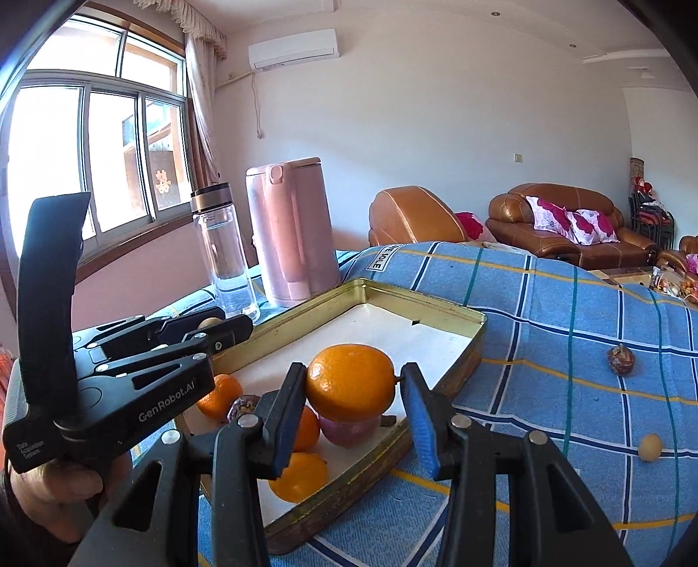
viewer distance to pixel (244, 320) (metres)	0.17
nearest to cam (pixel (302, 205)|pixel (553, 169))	pixel (302, 205)
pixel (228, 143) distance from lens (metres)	2.02
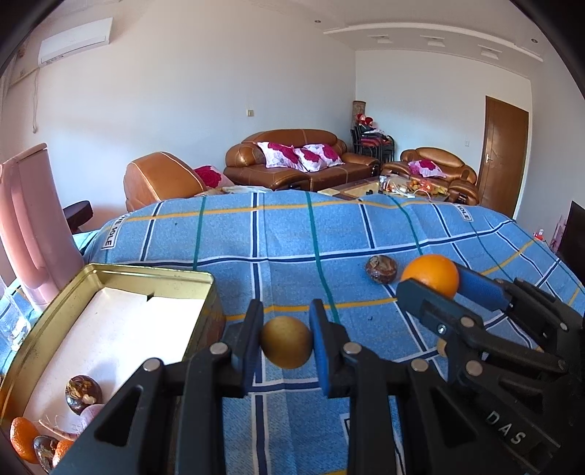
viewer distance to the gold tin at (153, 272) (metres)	0.20
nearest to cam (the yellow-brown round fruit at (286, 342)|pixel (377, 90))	yellow-brown round fruit at (286, 342)
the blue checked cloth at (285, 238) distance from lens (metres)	0.29
